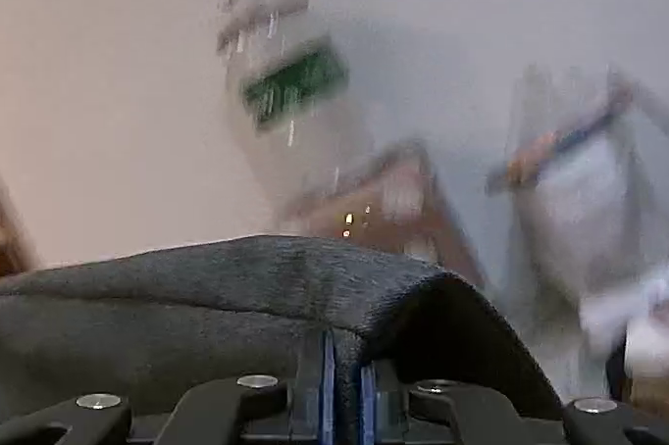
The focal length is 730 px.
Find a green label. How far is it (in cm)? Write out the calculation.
Location: (314, 75)
Edges: (247, 110), (340, 60)
Span in pixels = sqrt((340 - 247)^2 + (110 - 60)^2) = 106 px
Physical span: about 16.6 cm
Depth = focal length * physical span / span in pixels = 730 * 16.6 / 106 = 114.3 cm
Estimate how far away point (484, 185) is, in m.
1.272
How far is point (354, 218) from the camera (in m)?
1.084
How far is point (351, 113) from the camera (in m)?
1.155
